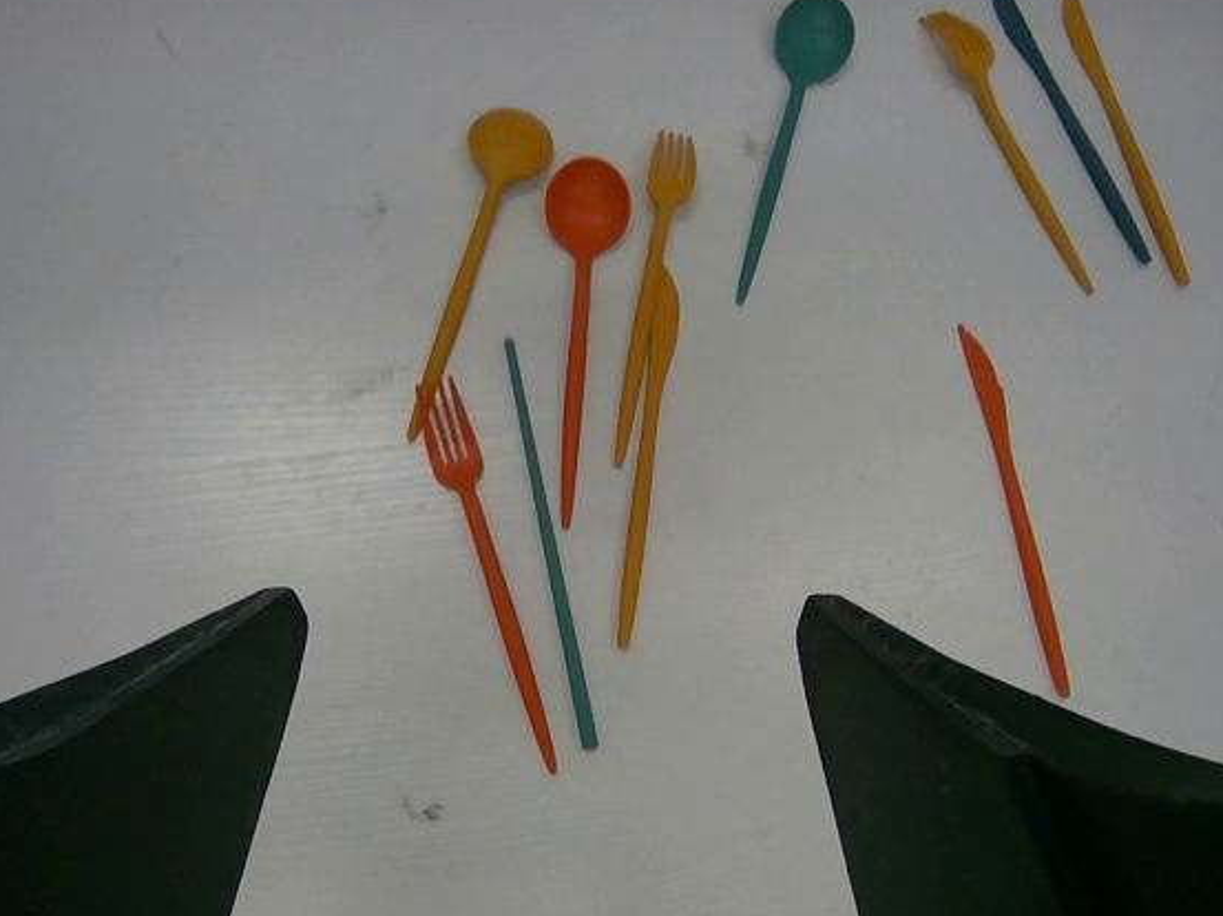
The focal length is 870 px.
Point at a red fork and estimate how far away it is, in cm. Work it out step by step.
Position in the image: (485, 565)
Endpoints: (436, 398), (557, 761)
Size in the image = sqrt((557 - 436)^2 + (761 - 398)^2) = 383 px
Actual size ≈ 16.8 cm
Distance from the camera = focal length * actual size / size in the image = 870 * 16.8 / 383 = 38.2 cm
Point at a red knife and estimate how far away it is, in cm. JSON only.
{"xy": [1011, 498], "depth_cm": 41.8}
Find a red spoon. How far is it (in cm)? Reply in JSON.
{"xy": [584, 204], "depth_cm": 40.1}
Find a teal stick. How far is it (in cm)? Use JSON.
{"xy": [549, 545], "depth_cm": 38.3}
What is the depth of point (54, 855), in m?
0.081
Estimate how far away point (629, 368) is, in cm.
40.3
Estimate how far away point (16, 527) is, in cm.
35.7
